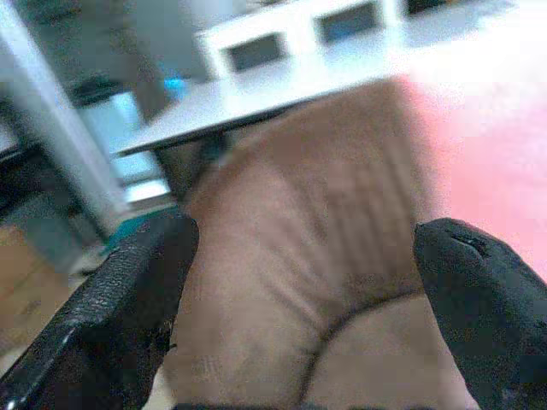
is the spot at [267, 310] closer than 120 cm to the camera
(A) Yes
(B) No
A
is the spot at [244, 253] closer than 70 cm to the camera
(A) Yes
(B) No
A
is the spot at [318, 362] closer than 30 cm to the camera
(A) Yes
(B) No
B
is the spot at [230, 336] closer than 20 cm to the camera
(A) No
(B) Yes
A
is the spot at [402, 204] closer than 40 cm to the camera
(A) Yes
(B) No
B
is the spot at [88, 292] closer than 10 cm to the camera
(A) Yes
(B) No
A
